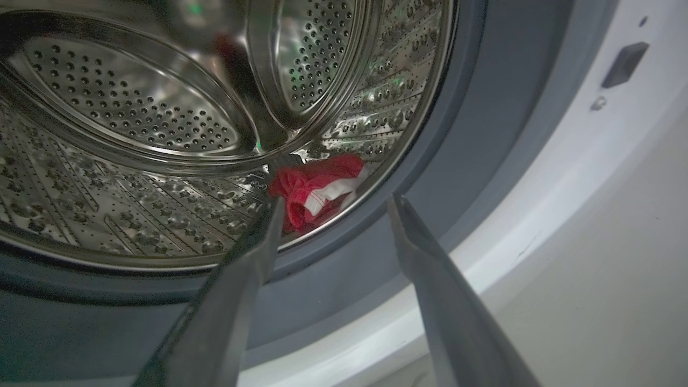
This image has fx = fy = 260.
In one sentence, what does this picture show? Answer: Two gripper fingers reach into the metal drum of a washing machine, where a crumpled red and white piece of fabric lies near the front edge.
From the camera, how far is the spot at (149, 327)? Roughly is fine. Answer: 163 millimetres
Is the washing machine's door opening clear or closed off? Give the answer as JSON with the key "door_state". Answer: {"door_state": "open"}
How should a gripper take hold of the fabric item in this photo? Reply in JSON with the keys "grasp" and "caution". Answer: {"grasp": "pinch a raised fold of the cloth between the fingers and lift gently", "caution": "avoid scraping the drum or catching the rubber seal"}
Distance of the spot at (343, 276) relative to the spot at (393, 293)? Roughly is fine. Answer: 44 millimetres
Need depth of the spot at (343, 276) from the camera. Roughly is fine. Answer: 224 millimetres
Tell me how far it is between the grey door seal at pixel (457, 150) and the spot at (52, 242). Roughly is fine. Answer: 289 millimetres
